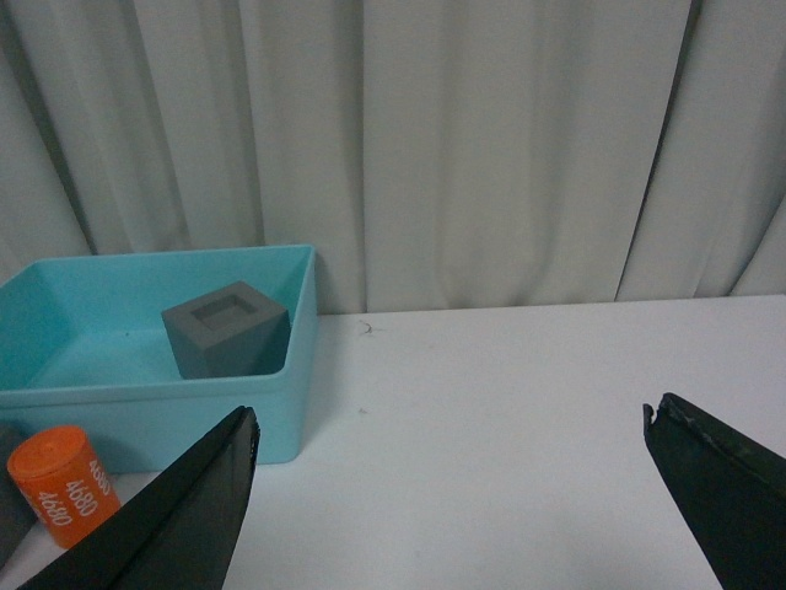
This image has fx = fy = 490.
Q1. From the gripper's perspective, how far above or below its aim is the orange cylinder? A rough figure will do. Reply in plain English.
A1. The orange cylinder is 0.19 m down.

Q2. Left/right offset of the orange cylinder with respect to the end effector? A rough figure will do. Reply in plain English.
A2. Probably 0.23 m left.

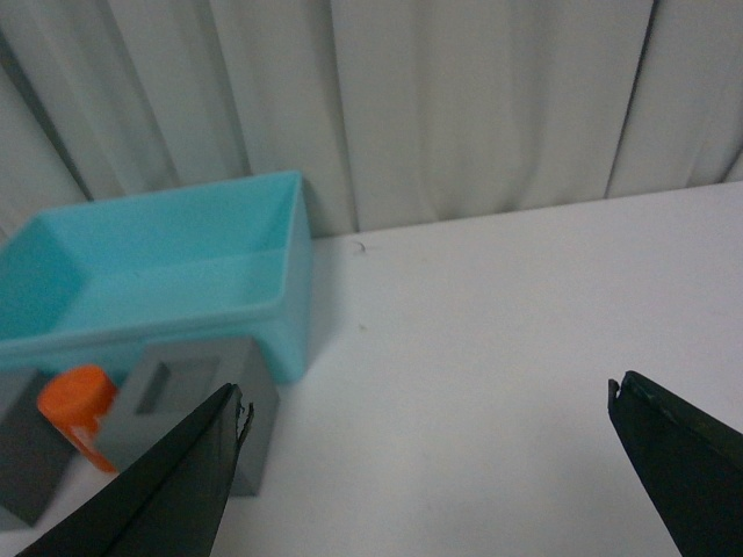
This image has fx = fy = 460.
Q3. From the gripper's perspective, how far above or below its aim is the orange cylinder? A rough figure will do. Reply in plain English.
A3. The orange cylinder is 0.17 m down.

Q4. Left/right offset of the orange cylinder with respect to the end effector? A rough figure will do. Reply in plain English.
A4. Probably 0.22 m left.

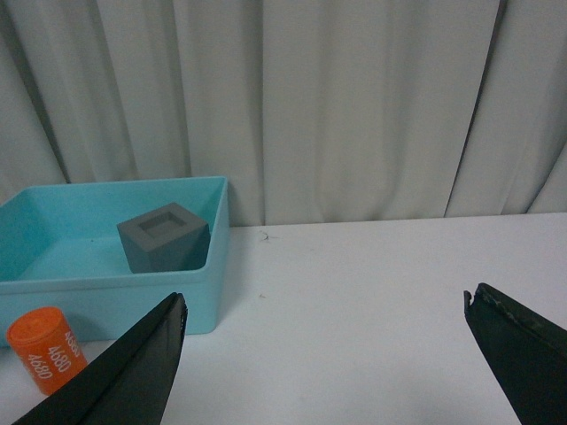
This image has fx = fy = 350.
Q5. From the gripper's perspective, how far above or below its aim is the orange cylinder? A rough figure will do. Reply in plain English.
A5. The orange cylinder is 0.19 m down.

Q6. Left/right offset of the square-recess cube located at (164,239) with respect to the end effector? A rough figure will do. Reply in plain English.
A6. Probably 0.16 m left.

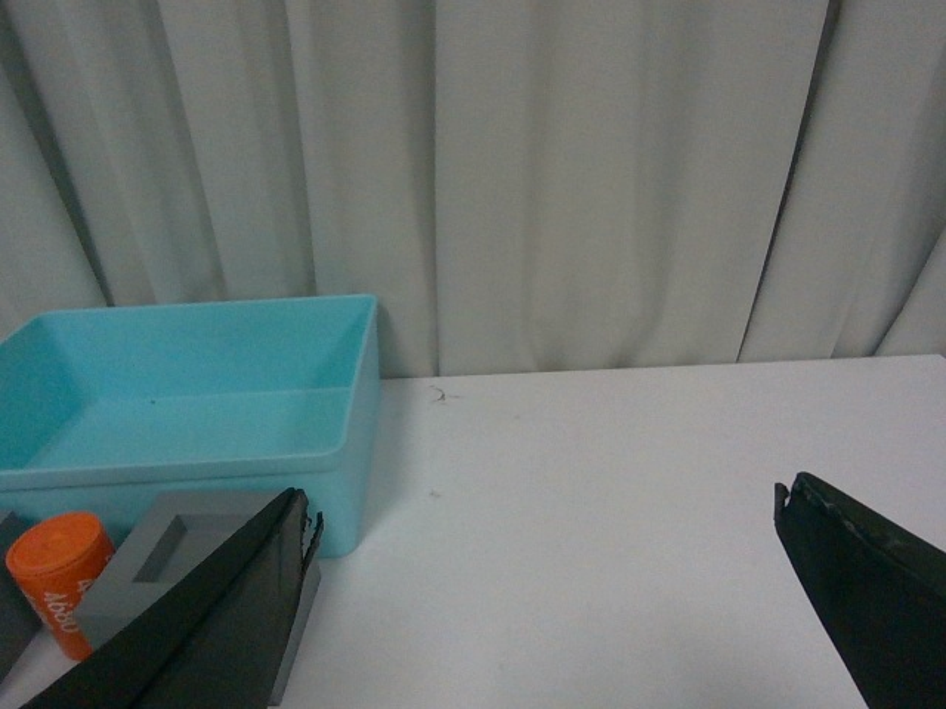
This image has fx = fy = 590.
Q7. From the gripper's perspective, how far above or below its aim is the orange cylinder? A rough figure will do. Reply in plain English.
A7. The orange cylinder is 0.19 m down.

Q8. Left/right offset of the orange cylinder with respect to the end effector? A rough figure will do. Reply in plain English.
A8. Probably 0.24 m left.

